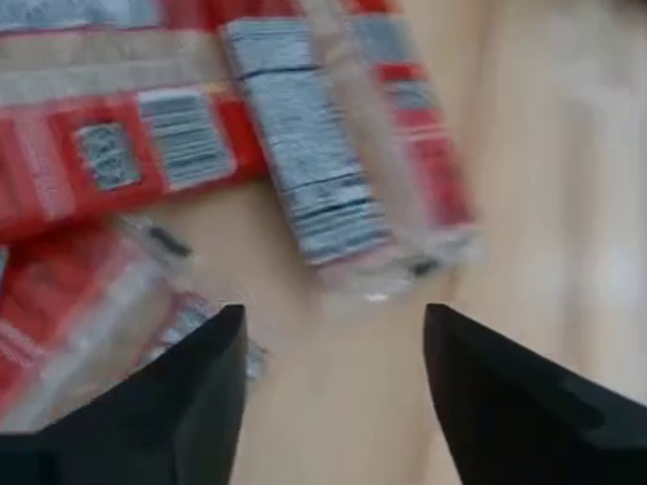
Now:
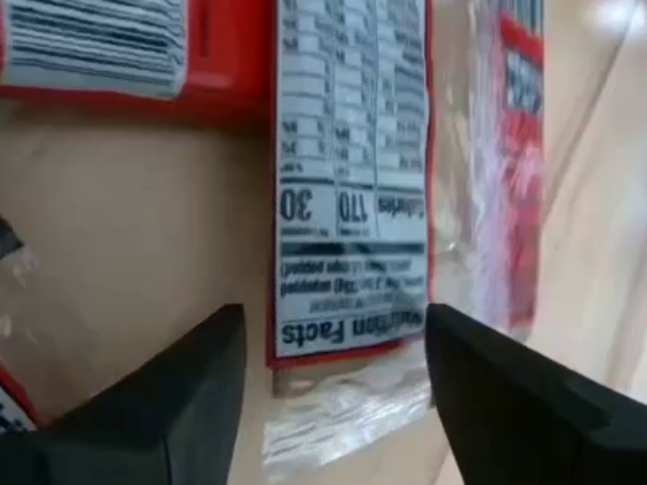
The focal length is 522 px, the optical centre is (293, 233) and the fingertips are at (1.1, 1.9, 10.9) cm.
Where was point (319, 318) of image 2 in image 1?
[326, 244]
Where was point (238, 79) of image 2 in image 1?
[251, 157]
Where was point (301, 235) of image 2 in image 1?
[300, 211]
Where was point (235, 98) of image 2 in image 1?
[253, 165]
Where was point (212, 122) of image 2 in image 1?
[249, 179]
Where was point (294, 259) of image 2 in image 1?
[305, 222]
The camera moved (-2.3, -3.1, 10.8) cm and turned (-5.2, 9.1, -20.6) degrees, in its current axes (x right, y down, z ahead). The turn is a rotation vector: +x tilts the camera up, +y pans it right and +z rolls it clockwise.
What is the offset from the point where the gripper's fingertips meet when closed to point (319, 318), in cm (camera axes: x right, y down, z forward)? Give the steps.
In image 1: (326, 244)
Lens distortion: small
Corrected for the turn = (326, 244) rotated by (5.2, -9.1, 20.6) degrees = (247, 194)
Parallax in y = 194 - 318 = -124 px
Pixels from centre = 194 - 233 = -39 px
Depth = (focal length × move down - pixels from centre × move ahead) / parallax = (522 × (-3.1) - (-39) × 10.8) / (-124) = (-1618.2 - (-421.2)) / (-124) = -1197 / (-124) = 9.7 cm
Right of the camera = (x - centre x) × depth / focal length = (319 - 293) × 9.7 / 522 = 0.5 cm
Down from the camera = (y - centre y) × depth / focal length = (318 - 233) × 9.7 / 522 = 1.6 cm
Offset = (right, down, depth) - fingertips = (0.5, 1.6, 9.7) - (1.1, 1.9, 10.9) = (-0.6, -0.3, -1.2) cm
Between the fingers? yes
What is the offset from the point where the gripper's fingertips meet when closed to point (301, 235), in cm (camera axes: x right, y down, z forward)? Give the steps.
In image 1: (300, 211)
Lens distortion: small
Corrected for the turn = (300, 211) rotated by (5.2, -9.1, 20.6) degrees = (234, 153)
Parallax in y = 153 - 235 = -82 px
Pixels from centre = 153 - 233 = -80 px
Depth = (focal length × move down - pixels from centre × move ahead) / parallax = (522 × (-3.1) - (-80) × 10.8) / (-82) = (-1618.2 - (-864)) / (-82) = -754.2 / (-82) = 9.2 cm
Right of the camera = (x - centre x) × depth / focal length = (301 - 293) × 9.2 / 522 = 0.1 cm
Down from the camera = (y - centre y) × depth / focal length = (235 - 233) × 9.2 / 522 = 0.0 cm
Offset = (right, down, depth) - fingertips = (0.1, 0.0, 9.2) - (1.1, 1.9, 10.9) = (-1.0, -1.9, -1.7) cm
Between the fingers? no
